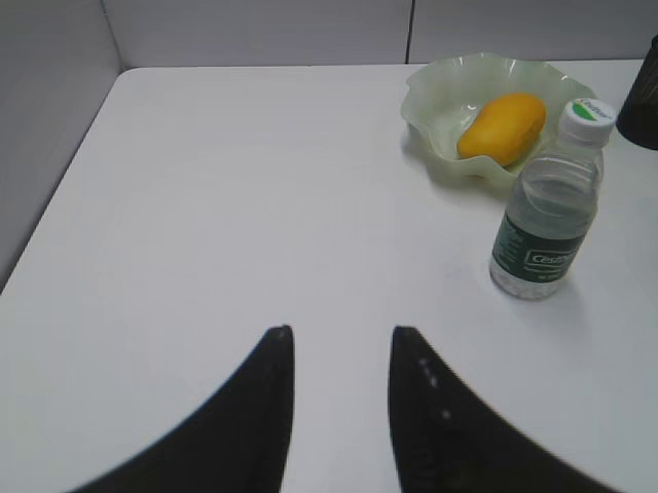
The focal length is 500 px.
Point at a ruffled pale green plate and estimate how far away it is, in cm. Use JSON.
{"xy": [448, 89], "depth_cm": 59.9}
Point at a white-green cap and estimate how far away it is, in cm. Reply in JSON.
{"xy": [588, 118], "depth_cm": 31.2}
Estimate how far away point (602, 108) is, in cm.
32.0
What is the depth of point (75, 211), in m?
0.50
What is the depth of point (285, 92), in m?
0.65
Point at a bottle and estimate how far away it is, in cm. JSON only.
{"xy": [553, 200], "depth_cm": 34.9}
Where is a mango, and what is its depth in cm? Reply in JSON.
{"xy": [506, 128], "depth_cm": 50.9}
